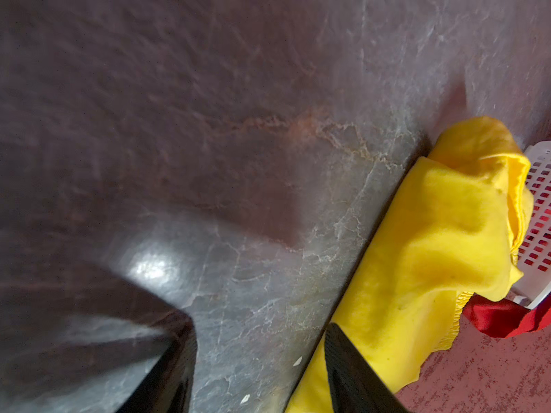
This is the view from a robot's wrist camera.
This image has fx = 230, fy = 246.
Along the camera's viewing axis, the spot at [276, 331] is 14.2 centimeters out.
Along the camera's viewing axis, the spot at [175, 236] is 7.3 centimeters out.
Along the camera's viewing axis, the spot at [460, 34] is 13.3 centimeters out.
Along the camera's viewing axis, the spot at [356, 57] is 9.1 centimeters out.
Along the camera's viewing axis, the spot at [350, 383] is 7.1 centimeters out.
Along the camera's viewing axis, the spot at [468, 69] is 15.6 centimeters out.
